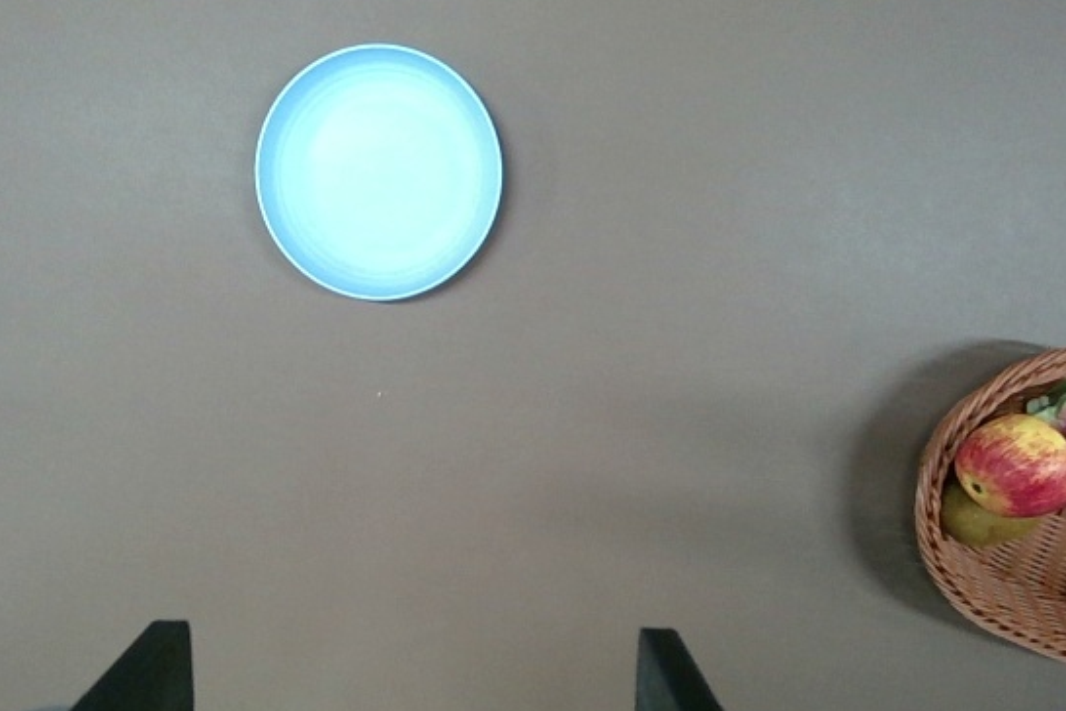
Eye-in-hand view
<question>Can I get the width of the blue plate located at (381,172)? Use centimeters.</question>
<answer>Somewhere near 20 centimeters.</answer>
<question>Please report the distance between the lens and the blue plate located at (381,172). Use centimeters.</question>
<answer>It's 62 centimeters away.</answer>
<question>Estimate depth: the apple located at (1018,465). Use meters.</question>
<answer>It's 0.52 meters away.</answer>
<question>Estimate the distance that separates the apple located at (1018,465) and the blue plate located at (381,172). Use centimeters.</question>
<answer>52 centimeters or so.</answer>
